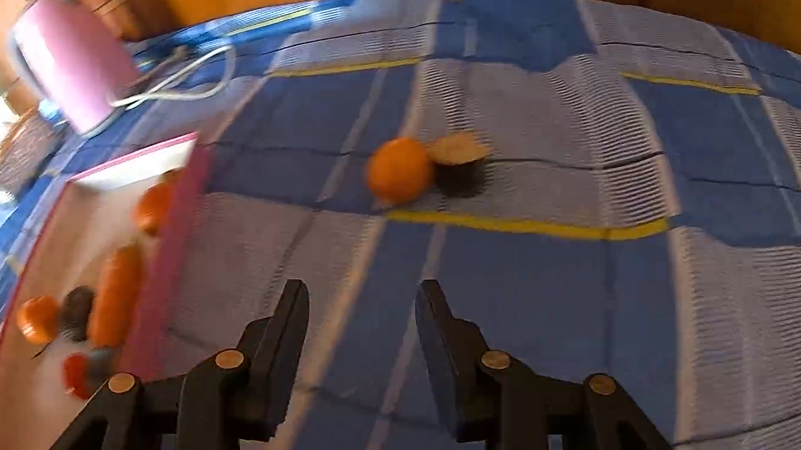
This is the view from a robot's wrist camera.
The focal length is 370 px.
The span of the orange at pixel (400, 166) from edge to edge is 3.9 cm.
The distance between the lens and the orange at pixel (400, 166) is 20.4 cm.
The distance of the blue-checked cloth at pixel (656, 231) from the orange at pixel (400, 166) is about 14.8 cm.
